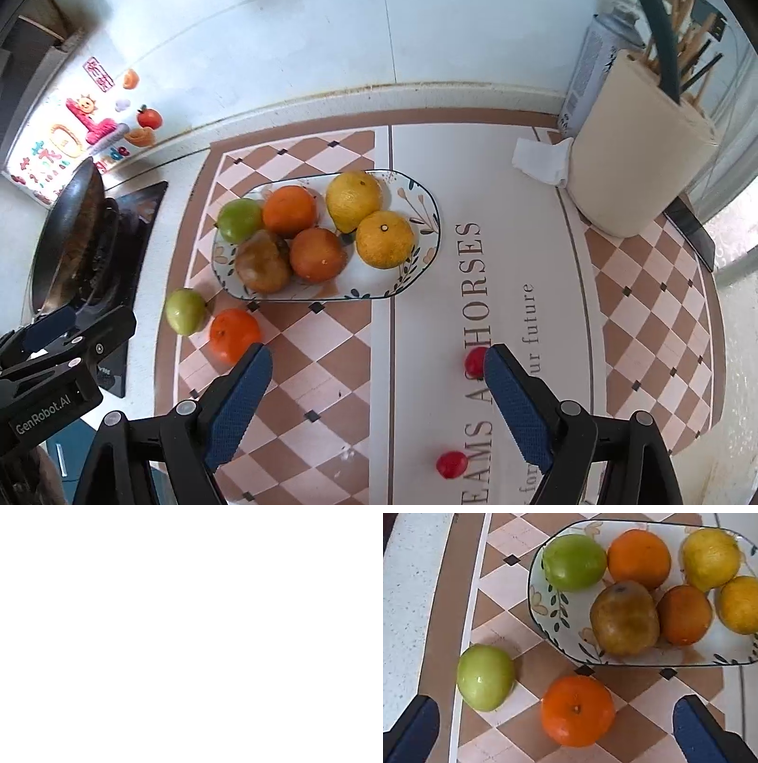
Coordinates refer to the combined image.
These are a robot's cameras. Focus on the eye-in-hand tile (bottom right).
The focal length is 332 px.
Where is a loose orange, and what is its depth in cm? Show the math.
Pixel: (578, 710)
Edge pixels: (554, 741), (599, 681)
Size in the image = sqrt((599 - 554)^2 + (741 - 681)^2) = 75 px
Actual size ≈ 6.3 cm
Distance = focal length * actual size / size in the image = 332 * 6.3 / 75 = 27.9 cm
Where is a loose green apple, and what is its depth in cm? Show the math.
Pixel: (486, 677)
Edge pixels: (486, 644), (486, 712)
Size in the image = 712 - 644 = 68 px
Actual size ≈ 6.0 cm
Distance = focal length * actual size / size in the image = 332 * 6.0 / 68 = 29.3 cm
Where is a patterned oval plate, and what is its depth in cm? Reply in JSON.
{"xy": [547, 612], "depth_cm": 31.8}
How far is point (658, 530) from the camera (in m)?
0.343
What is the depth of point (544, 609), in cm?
31.8
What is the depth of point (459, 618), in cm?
34.0
